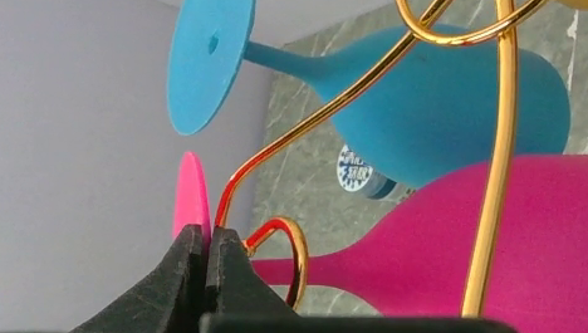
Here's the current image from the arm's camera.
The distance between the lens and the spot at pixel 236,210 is 88.4 cm.
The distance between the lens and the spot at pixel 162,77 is 82.1 cm.
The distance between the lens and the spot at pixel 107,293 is 76.8 cm.
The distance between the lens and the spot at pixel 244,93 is 89.5 cm.
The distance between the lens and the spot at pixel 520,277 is 16.6 cm.
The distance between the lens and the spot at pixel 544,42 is 49.2 cm.
